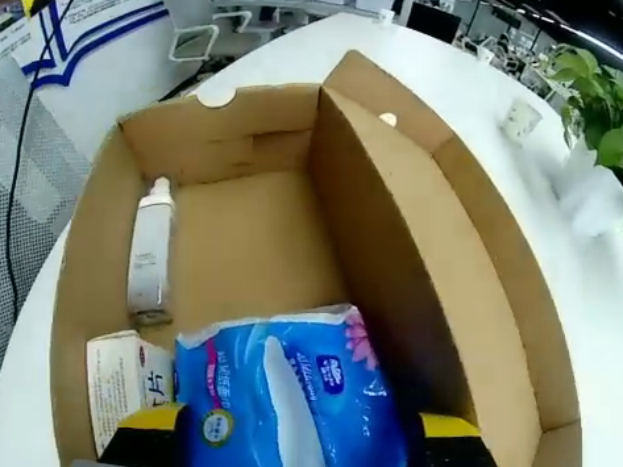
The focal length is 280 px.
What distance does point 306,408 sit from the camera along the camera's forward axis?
3.75 inches

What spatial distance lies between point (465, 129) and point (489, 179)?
0.23 meters

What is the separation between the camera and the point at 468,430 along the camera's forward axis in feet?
0.22

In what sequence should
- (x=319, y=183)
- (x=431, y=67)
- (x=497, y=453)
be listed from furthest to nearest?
(x=431, y=67) → (x=319, y=183) → (x=497, y=453)

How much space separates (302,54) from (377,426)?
0.59m

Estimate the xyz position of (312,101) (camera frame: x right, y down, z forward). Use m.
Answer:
(0.002, -0.100, 0.194)

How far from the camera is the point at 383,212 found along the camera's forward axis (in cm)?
13.4

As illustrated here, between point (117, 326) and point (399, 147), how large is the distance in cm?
22.2

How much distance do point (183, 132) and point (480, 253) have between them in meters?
0.25

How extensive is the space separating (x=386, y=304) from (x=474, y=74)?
37.92 inches

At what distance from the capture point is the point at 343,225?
18.6 centimetres

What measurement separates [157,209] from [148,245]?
3.0 cm

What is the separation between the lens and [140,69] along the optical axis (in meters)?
1.30

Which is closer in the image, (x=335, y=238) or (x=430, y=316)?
(x=430, y=316)

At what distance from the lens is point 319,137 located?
20.7 cm

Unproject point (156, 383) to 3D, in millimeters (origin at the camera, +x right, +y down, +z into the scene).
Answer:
(-71, 65, 98)

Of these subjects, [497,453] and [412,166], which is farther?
[412,166]

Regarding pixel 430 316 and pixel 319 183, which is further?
pixel 319 183

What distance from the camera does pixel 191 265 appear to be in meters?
0.18

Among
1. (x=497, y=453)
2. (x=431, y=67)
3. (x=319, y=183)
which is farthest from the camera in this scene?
(x=431, y=67)

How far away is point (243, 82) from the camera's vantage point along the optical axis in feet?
1.22

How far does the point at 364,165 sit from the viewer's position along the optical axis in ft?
0.49

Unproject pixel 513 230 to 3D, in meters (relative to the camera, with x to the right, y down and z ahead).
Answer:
(0.173, -0.011, 0.195)
